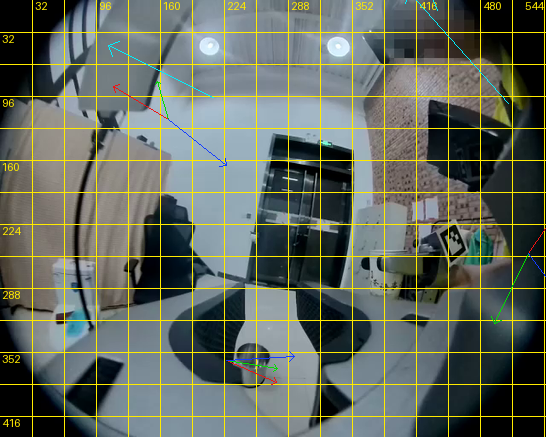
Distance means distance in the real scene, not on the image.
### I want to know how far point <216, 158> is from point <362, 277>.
3.6 m.

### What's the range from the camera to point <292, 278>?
2.6 m.

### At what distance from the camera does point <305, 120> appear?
2.6 m.

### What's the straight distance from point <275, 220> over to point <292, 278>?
1.3 m.

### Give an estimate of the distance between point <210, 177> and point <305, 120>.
2.6 m.

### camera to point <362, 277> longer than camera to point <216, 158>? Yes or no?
No.

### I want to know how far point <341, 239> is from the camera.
2.6 m.

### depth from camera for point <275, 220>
2.6 m.

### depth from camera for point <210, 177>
2.4 m.

